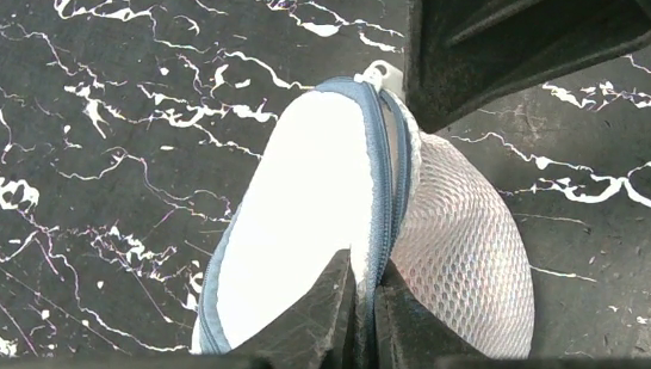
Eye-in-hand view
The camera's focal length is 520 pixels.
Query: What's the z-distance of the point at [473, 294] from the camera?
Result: 0.172 meters
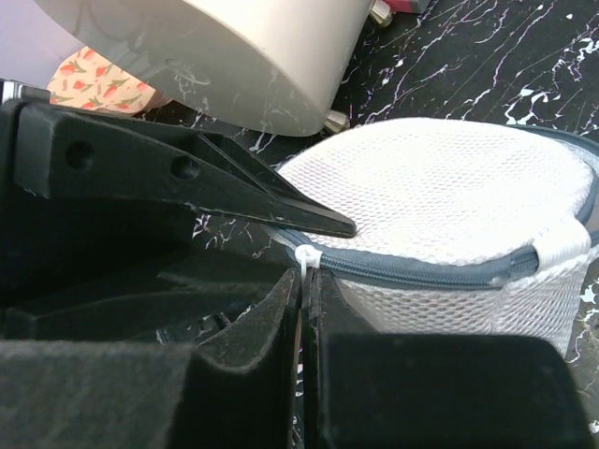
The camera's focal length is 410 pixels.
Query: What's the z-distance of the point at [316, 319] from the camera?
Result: 0.092 meters
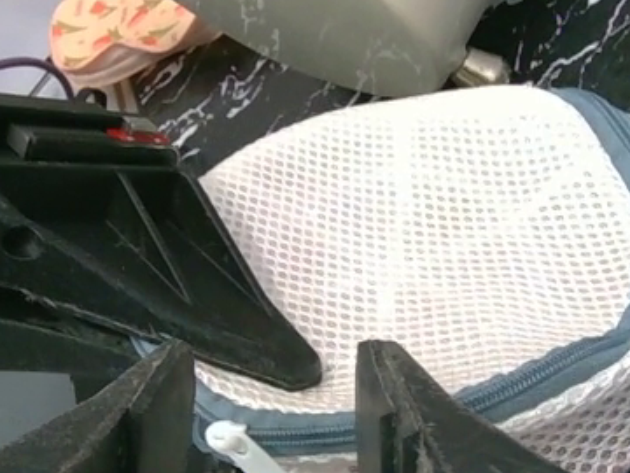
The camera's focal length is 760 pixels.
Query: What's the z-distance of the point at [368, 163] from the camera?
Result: 0.258 meters
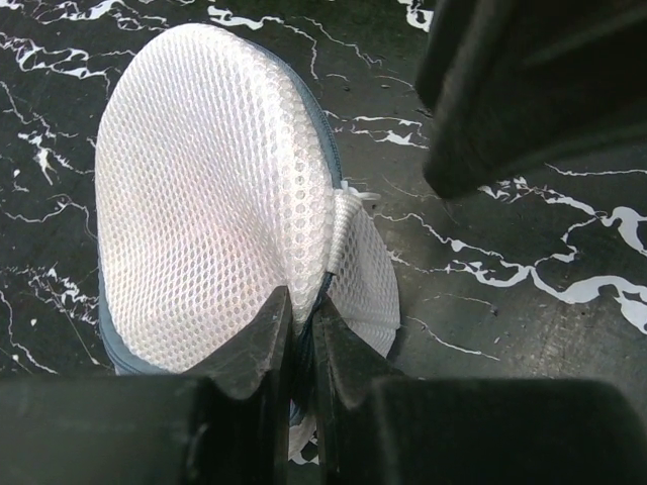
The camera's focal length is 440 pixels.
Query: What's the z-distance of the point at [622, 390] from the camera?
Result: 0.225 meters
